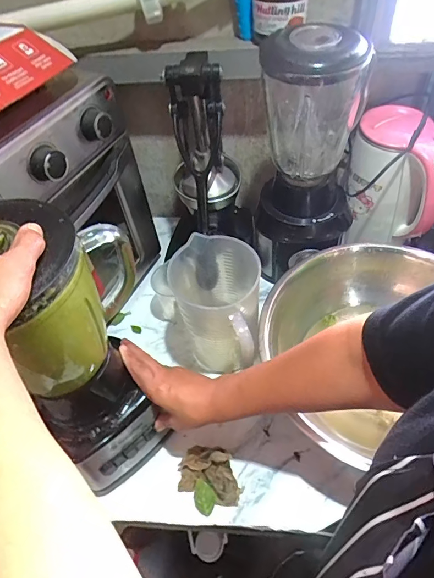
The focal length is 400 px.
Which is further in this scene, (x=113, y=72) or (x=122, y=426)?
(x=113, y=72)

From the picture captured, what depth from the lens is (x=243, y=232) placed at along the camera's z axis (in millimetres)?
843

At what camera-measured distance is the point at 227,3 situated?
0.587 m

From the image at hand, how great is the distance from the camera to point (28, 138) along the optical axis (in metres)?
0.459

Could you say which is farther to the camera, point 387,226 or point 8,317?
point 387,226

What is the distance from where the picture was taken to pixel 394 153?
0.621 metres

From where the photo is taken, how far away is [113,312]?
482 millimetres

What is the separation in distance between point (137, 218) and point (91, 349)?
333mm

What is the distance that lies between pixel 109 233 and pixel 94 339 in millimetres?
118

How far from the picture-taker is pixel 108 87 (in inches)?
20.55

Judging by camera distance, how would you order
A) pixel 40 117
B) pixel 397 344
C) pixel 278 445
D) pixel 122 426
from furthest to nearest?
pixel 278 445 > pixel 122 426 > pixel 40 117 > pixel 397 344

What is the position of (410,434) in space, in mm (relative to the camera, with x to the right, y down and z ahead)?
(120, 90, 249)

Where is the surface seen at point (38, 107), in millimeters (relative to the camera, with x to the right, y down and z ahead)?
(-204, -207, 452)

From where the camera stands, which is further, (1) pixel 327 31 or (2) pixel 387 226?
(2) pixel 387 226

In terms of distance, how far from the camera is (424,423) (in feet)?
0.793

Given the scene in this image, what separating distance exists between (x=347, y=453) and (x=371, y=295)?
0.978 ft

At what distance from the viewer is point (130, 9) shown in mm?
579

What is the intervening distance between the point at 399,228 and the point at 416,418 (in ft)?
1.791

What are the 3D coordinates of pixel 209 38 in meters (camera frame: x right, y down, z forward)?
(-0.012, -0.421, 0.647)

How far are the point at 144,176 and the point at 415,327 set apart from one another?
2.320 ft

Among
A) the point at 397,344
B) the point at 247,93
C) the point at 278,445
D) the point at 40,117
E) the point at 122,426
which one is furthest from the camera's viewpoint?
the point at 247,93

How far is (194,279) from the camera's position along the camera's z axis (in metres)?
0.676

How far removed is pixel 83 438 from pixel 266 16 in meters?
0.622
